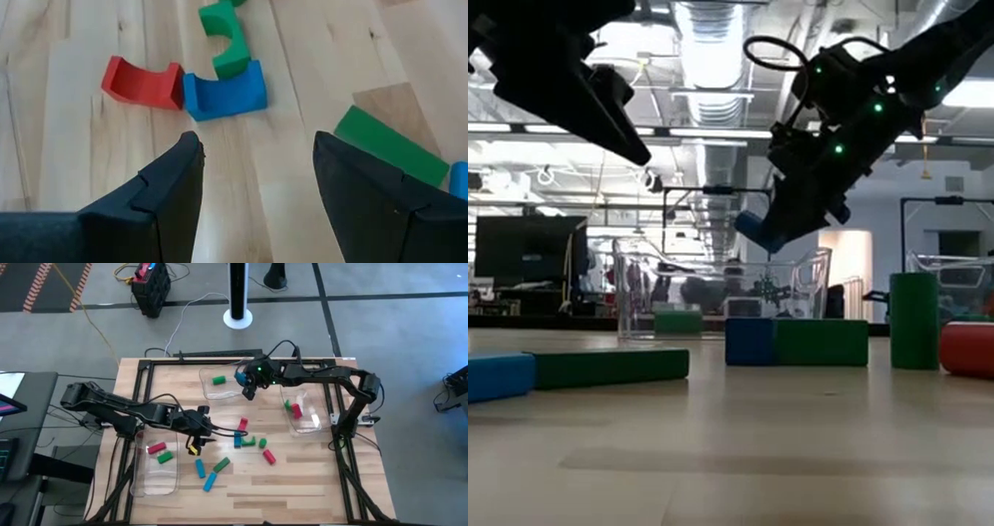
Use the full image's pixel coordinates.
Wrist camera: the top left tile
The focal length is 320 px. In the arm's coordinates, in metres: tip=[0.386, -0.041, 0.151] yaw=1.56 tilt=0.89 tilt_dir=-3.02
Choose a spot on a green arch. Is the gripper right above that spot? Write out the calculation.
Green arch: pixel (238, 39)
Going straight down, the gripper lands at: (276, 219)
Gap right in the picture ~ -0.019 m
Gap up in the picture ~ 0.129 m
Picture right, in the arm's axes = (cos(yaw), sin(yaw)) = (cos(1.56), sin(1.56)) = (0.011, 1.000)
Picture up, in the arm's axes = (-sin(yaw), cos(yaw)) = (-1.000, 0.011)
Move = gap right * picture right + gap up * picture up = -0.019 * (0.011, 1.000) + 0.129 * (-1.000, 0.011) = (-0.129, -0.018) m
Target = tip + move = (0.386, -0.041) + (-0.129, -0.018) = (0.257, -0.059) m
Distance to move = sqrt((-0.129)**2 + (-0.018)**2) = 0.130 m
Lined up (within 0.02 m)? 0.130 >= 0.02, so no
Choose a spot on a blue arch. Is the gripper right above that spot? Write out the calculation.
Blue arch: pixel (224, 90)
Going straight down, the gripper lands at: (276, 219)
Gap right in the picture ~ -0.033 m
Gap up in the picture ~ 0.095 m
Picture right, in the arm's axes = (cos(yaw), sin(yaw)) = (cos(1.56), sin(1.56)) = (0.011, 1.000)
Picture up, in the arm's axes = (-sin(yaw), cos(yaw)) = (-1.000, 0.011)
Move = gap right * picture right + gap up * picture up = -0.033 * (0.011, 1.000) + 0.095 * (-1.000, 0.011) = (-0.095, -0.032) m
Target = tip + move = (0.386, -0.041) + (-0.095, -0.032) = (0.291, -0.073) m
Distance to move = sqrt((-0.095)**2 + (-0.032)**2) = 0.100 m
Lined up (within 0.02 m)? 0.100 >= 0.02, so no
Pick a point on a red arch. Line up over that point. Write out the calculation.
Red arch: pixel (143, 83)
Going straight down, the gripper lands at: (276, 219)
Gap right in the picture ~ -0.103 m
Gap up in the picture ~ 0.108 m
Picture right, in the arm's axes = (cos(yaw), sin(yaw)) = (cos(1.56), sin(1.56)) = (0.011, 1.000)
Picture up, in the arm's axes = (-sin(yaw), cos(yaw)) = (-1.000, 0.011)
Move = gap right * picture right + gap up * picture up = -0.103 * (0.011, 1.000) + 0.108 * (-1.000, 0.011) = (-0.109, -0.102) m
Target = tip + move = (0.386, -0.041) + (-0.109, -0.102) = (0.277, -0.143) m
Distance to move = sqrt((-0.109)**2 + (-0.102)**2) = 0.149 m
Lined up to begin with (within 0.02 m)? 0.149 >= 0.02, so no
